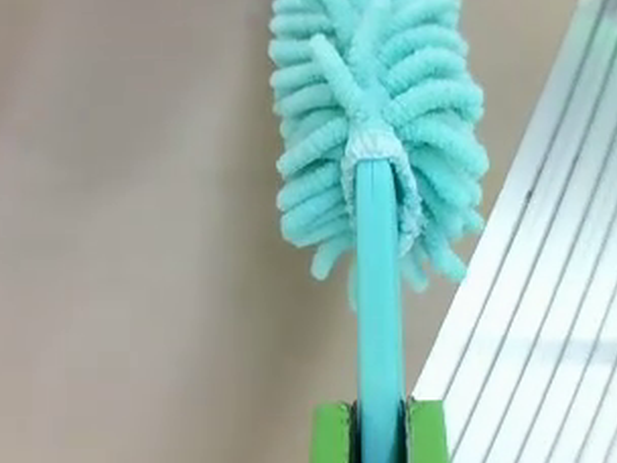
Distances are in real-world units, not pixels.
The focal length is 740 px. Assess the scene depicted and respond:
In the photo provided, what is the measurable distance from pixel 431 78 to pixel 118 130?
0.305 metres

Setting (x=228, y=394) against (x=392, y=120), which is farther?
(x=228, y=394)

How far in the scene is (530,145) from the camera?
2.154 feet

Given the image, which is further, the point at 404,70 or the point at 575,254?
the point at 575,254

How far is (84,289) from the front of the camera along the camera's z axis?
1.435ft

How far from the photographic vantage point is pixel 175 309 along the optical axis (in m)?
0.446

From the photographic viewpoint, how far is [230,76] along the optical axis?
1.543ft

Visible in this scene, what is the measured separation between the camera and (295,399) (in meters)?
0.452

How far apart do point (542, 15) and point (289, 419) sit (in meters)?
0.343

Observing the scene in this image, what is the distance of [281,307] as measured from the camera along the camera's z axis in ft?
1.502

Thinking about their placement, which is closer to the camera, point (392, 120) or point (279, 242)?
point (392, 120)

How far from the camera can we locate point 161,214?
1.482ft

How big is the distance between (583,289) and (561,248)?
0.144ft

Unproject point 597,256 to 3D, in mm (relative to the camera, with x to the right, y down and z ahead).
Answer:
(270, 24, 654)

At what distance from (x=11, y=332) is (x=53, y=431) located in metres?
0.066

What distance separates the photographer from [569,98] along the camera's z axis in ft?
2.206

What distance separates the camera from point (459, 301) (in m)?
0.623

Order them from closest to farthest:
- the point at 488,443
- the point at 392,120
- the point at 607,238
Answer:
1. the point at 392,120
2. the point at 488,443
3. the point at 607,238

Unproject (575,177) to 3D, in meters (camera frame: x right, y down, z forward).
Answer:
(0.250, -0.051, 0.660)

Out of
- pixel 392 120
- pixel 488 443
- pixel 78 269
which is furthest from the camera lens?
pixel 488 443

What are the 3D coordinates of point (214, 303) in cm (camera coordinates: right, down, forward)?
(-5.8, 4.4, 45.1)

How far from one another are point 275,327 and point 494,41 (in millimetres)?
255

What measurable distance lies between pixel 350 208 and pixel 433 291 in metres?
0.302
